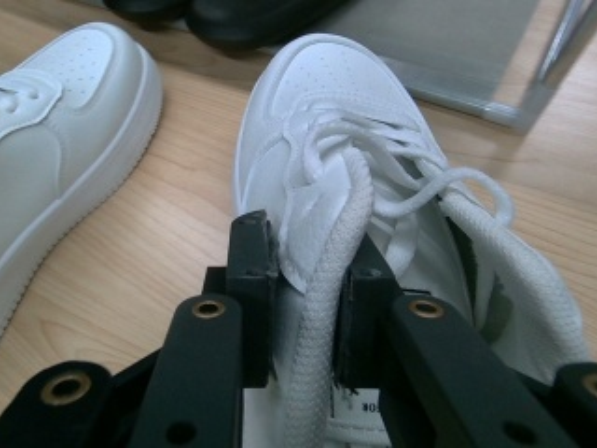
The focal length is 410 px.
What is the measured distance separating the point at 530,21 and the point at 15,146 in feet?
1.130

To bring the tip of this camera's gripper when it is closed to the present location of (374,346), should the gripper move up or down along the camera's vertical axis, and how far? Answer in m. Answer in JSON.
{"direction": "down", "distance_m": 0.017}

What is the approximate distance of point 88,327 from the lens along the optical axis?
8.52 inches

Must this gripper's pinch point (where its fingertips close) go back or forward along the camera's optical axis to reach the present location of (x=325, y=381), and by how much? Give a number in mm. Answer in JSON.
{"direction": "back", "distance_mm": 29}

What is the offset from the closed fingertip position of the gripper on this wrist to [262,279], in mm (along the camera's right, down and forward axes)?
(-5, 4, -34)

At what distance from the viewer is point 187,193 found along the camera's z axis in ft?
0.839

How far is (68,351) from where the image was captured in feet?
0.691

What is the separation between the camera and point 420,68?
0.935 ft

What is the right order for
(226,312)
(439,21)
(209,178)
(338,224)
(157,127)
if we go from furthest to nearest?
(439,21) > (157,127) > (209,178) > (338,224) > (226,312)

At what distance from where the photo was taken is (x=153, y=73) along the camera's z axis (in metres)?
0.273

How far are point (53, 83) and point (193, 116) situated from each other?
9.4 cm

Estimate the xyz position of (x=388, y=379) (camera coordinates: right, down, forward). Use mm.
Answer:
(17, 29, 77)

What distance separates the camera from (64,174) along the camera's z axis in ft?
0.722

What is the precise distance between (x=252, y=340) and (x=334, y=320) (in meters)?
0.017

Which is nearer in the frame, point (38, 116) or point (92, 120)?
point (38, 116)

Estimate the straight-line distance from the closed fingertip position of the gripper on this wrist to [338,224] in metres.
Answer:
0.025

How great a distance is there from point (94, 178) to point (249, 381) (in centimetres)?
20.3

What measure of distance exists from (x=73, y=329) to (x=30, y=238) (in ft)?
0.187

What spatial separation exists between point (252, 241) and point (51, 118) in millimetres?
183

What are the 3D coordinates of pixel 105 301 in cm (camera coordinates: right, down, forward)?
(-11.1, 4.5, 22.3)

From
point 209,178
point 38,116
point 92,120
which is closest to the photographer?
point 38,116

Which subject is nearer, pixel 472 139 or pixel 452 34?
pixel 472 139

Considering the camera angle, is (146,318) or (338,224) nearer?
(338,224)

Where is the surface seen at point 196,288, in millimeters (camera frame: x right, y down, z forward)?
(-57, 36, 224)

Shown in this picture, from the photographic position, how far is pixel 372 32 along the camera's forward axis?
1.011 ft

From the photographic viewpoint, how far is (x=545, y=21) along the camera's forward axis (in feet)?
0.995

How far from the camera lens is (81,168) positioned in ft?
0.749
